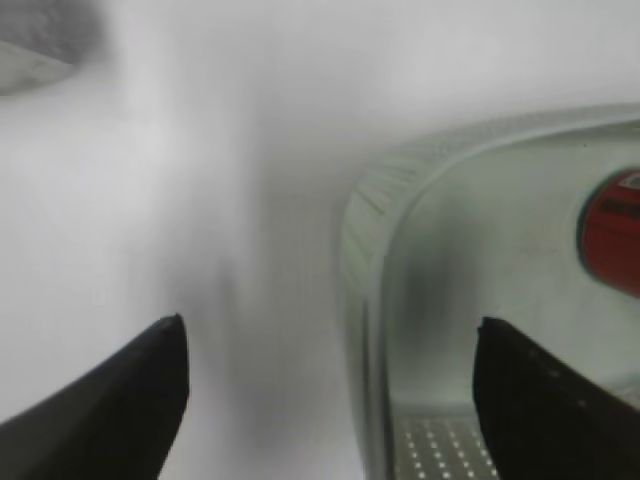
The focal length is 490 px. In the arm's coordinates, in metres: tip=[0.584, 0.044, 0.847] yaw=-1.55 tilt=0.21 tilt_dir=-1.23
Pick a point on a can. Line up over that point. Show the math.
Can: pixel (612, 234)
Going straight down, the gripper lands at: (291, 254)
Offset right in the image ≈ 0.119 m
Offset up in the image ≈ 0.010 m
Image right, in the arm's axes = (cos(yaw), sin(yaw)) = (cos(-1.55), sin(-1.55)) = (0.021, -1.000)
Image up, in the arm's axes = (-sin(yaw), cos(yaw)) = (1.000, 0.021)
Move = offset right × image right + offset up × image up = 0.119 × (0.021, -1.000) + 0.010 × (1.000, 0.021) = (0.012, -0.119) m
New position = tip + move = (0.584, 0.044) + (0.012, -0.119) = (0.596, -0.075) m
Length of the move = √(0.012² + (-0.119)²) = 0.120 m
Already lined up (within 0.02 m)? 0.120 ≥ 0.02, so no
